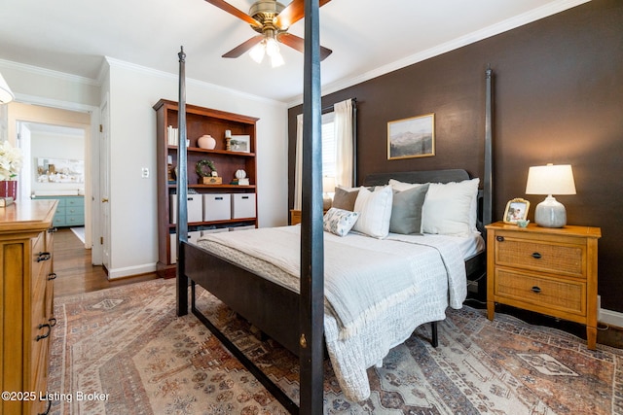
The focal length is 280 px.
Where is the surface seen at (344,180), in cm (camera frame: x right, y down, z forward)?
(44, -37, 375)

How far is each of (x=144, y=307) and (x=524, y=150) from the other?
3619 mm

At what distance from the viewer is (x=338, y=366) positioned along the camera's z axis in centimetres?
111

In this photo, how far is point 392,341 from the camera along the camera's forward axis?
1429 mm

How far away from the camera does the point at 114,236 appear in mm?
3277

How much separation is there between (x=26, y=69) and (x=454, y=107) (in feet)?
15.9

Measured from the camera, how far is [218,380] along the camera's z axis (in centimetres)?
152

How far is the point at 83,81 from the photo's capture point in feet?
11.8

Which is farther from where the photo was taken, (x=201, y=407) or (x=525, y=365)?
(x=525, y=365)

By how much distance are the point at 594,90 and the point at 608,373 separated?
1.96 meters

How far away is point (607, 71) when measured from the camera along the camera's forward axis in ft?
6.74

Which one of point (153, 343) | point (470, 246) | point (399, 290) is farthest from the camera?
point (470, 246)

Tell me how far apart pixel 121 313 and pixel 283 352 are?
1527 millimetres

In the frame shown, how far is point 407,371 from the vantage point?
159 centimetres

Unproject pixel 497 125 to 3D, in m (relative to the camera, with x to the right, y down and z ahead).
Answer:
(1.72, -0.76, 2.57)

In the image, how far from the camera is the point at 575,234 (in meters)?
1.80

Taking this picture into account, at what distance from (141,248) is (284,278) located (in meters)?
2.89

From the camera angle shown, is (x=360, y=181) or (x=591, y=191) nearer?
(x=591, y=191)

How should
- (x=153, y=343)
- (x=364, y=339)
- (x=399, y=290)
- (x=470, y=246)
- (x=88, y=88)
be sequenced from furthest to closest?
(x=88, y=88)
(x=470, y=246)
(x=153, y=343)
(x=399, y=290)
(x=364, y=339)

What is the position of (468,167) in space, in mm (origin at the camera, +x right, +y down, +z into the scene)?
(1555, -395, 2752)

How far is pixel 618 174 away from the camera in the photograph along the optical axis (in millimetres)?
2023

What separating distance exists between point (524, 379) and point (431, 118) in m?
2.42
